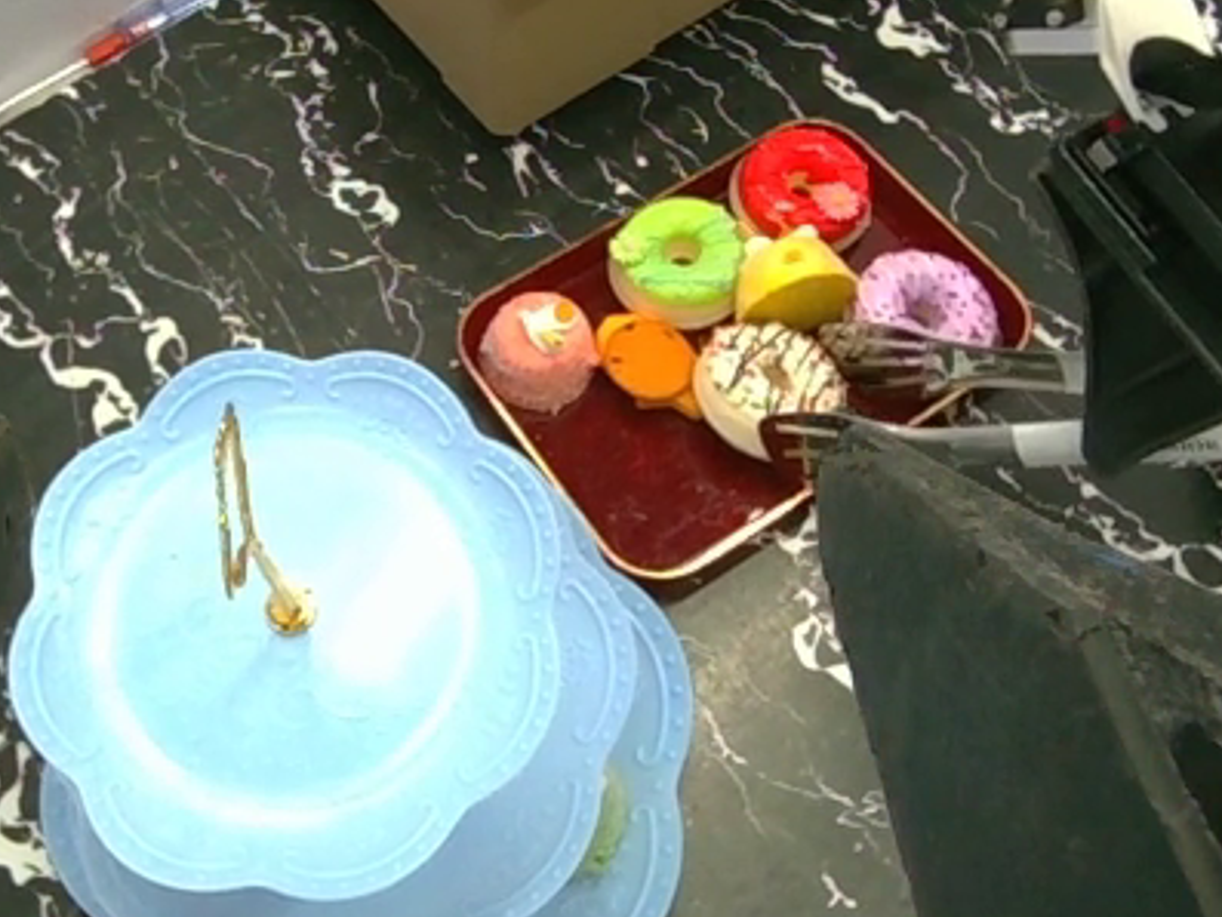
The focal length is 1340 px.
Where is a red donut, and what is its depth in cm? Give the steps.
Position in the image: (801, 176)
Edges: (733, 172), (869, 195)
Size in the image = sqrt((869 - 733)**2 + (195 - 172)**2) = 138 px
True size ~ 6.7 cm
Depth = focal length * true size / size in the image = 1340 * 6.7 / 138 = 65.1 cm
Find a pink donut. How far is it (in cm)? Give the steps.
Position in the image: (918, 290)
Edges: (863, 279), (996, 308)
Size in the image = sqrt((996 - 863)**2 + (308 - 279)**2) = 136 px
True size ~ 6.1 cm
Depth = focal length * true size / size in the image = 1340 * 6.1 / 136 = 60.1 cm
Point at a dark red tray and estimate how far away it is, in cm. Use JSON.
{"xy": [675, 496], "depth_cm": 60.4}
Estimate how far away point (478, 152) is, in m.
0.72
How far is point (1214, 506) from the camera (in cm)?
58.8
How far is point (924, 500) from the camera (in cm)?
11.9
